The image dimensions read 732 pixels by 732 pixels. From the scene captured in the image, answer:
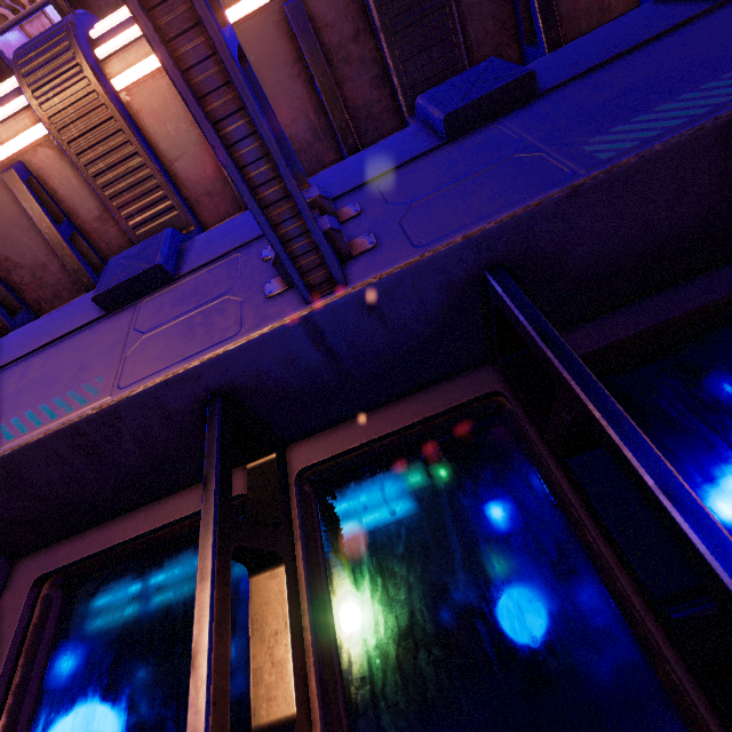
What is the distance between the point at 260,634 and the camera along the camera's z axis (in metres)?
1.19

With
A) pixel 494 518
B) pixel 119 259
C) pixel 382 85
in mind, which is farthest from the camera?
pixel 382 85

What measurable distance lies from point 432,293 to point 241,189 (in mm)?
713

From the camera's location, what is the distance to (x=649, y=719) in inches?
38.1

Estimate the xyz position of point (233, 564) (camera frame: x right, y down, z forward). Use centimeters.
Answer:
(-59, 88, 163)

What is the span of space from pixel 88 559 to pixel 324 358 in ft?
5.06

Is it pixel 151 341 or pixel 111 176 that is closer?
pixel 151 341

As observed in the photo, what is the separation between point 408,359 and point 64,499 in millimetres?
1692

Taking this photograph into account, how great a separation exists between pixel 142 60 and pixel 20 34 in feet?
38.4

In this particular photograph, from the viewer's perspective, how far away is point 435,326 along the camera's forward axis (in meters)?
1.42

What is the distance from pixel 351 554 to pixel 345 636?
27 centimetres

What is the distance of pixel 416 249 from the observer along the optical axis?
129 centimetres

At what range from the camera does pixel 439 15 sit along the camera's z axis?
1926 mm

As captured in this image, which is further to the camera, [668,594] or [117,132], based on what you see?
[117,132]

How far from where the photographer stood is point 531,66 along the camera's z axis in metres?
1.75

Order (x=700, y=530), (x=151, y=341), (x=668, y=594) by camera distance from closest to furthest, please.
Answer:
(x=700, y=530)
(x=668, y=594)
(x=151, y=341)

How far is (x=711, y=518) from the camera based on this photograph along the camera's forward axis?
72 centimetres

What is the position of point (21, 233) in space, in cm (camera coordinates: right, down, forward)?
(-218, -84, 232)

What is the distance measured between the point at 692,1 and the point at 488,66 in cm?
85

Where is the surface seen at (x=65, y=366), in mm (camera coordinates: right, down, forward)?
(-1412, 3, 1722)

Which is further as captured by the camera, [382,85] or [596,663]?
[382,85]

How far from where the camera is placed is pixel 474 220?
50.1 inches

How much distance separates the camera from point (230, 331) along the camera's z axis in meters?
1.41
